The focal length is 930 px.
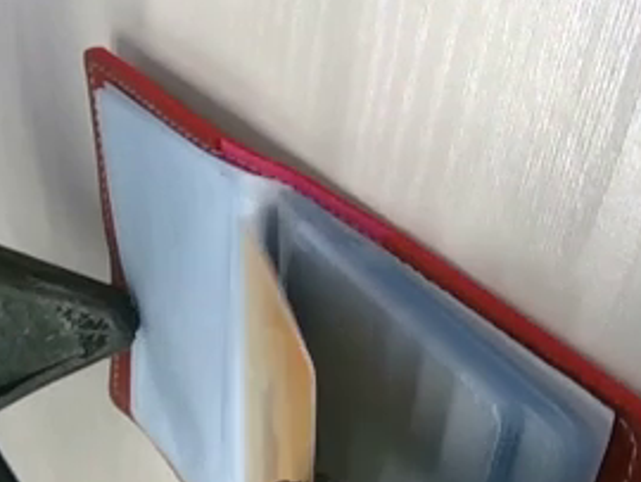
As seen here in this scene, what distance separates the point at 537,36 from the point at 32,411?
289mm

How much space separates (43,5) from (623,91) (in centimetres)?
18.0

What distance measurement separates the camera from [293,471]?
0.157m

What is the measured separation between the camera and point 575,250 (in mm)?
124

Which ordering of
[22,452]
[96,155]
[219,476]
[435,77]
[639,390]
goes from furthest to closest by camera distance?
[22,452], [96,155], [219,476], [435,77], [639,390]

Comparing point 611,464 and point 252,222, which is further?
point 252,222

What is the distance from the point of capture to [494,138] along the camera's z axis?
132 mm

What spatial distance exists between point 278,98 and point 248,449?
0.074m

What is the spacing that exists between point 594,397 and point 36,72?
0.639 ft

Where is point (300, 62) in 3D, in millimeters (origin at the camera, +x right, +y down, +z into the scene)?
(-3, -30, 165)

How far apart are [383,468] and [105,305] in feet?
0.323

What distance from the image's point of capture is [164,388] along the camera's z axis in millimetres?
230

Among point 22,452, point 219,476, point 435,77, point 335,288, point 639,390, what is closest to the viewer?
point 639,390

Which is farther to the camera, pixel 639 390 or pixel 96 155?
pixel 96 155

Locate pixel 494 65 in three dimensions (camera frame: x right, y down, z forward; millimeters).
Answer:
(24, -23, 129)

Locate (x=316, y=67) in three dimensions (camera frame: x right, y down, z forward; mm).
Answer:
(-1, -29, 162)

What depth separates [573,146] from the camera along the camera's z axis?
0.396 feet

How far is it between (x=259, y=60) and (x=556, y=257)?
0.241 ft

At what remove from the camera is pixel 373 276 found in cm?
15.1

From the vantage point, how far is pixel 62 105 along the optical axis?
0.257 meters

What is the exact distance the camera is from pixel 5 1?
0.894ft

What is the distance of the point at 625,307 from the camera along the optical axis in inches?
4.66

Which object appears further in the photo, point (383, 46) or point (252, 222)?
point (252, 222)
